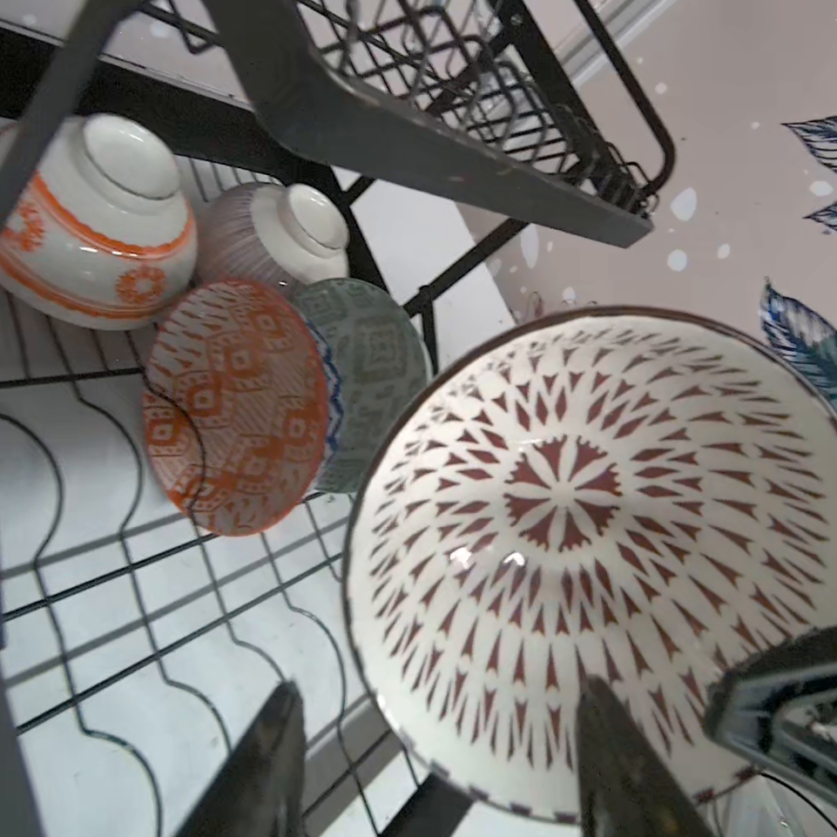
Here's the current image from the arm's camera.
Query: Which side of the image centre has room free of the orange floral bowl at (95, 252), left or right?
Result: right
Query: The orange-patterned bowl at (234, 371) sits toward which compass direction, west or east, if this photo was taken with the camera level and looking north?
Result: west
